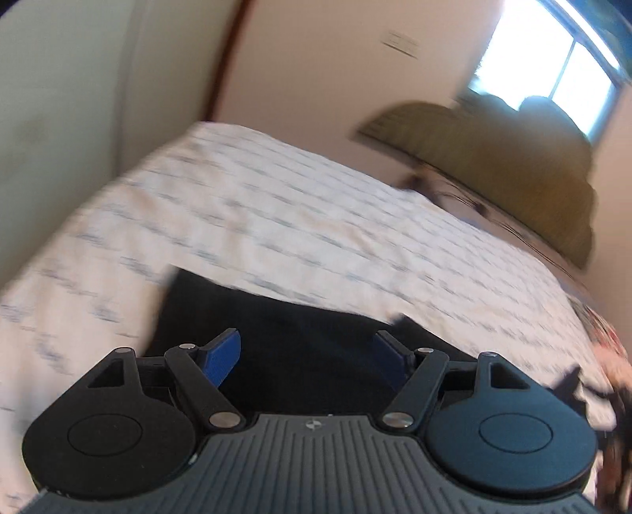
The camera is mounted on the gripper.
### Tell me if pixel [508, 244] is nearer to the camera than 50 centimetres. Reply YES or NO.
NO

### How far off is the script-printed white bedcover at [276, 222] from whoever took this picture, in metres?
0.437 metres

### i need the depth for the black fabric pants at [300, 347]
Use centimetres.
28.9 centimetres

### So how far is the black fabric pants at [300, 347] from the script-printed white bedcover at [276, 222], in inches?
8.4 inches

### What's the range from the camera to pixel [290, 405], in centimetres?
24.4 centimetres

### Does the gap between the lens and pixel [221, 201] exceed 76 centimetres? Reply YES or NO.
NO

